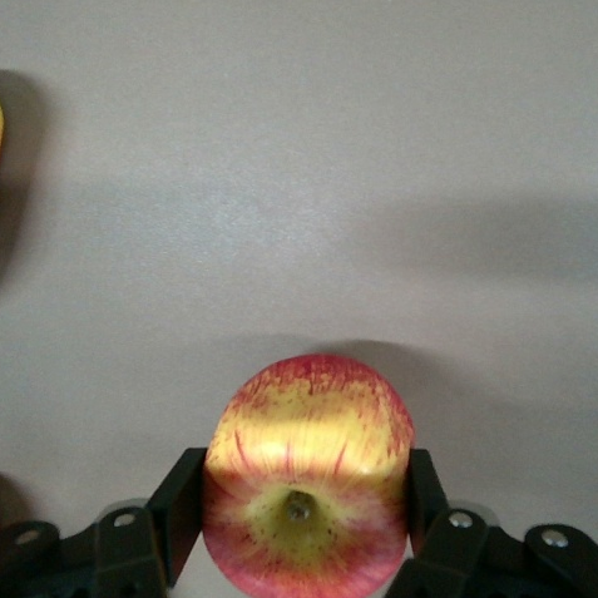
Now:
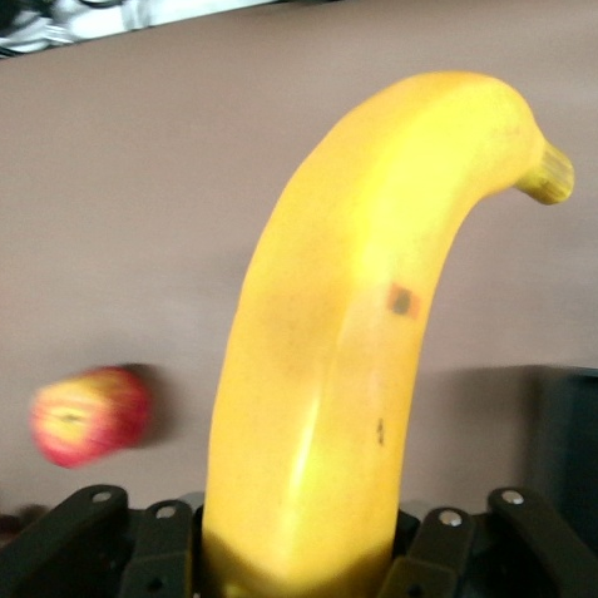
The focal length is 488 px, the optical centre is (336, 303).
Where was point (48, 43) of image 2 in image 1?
out of view
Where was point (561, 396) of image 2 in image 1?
out of view
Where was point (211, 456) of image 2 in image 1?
moved
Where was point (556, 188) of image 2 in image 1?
out of view
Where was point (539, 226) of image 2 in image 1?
out of view
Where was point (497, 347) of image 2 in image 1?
out of view
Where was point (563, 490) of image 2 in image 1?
out of view
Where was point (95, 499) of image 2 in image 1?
on the gripper
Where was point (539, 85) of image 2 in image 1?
out of view
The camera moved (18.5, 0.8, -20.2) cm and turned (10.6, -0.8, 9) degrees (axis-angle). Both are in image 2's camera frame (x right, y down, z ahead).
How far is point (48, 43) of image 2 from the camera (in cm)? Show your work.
In image 1: out of view, so can't triangulate
Depth ≈ 42.0 cm
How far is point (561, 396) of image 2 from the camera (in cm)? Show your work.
In image 1: out of view, so can't triangulate
Depth ≈ 34.1 cm
